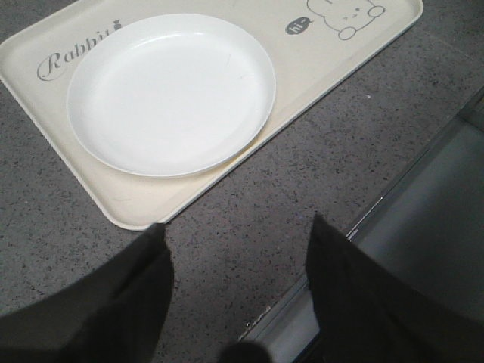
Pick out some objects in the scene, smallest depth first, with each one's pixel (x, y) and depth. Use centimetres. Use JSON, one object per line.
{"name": "white plate", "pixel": [171, 95], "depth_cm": 34.8}
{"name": "cream tray", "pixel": [312, 46], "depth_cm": 37.5}

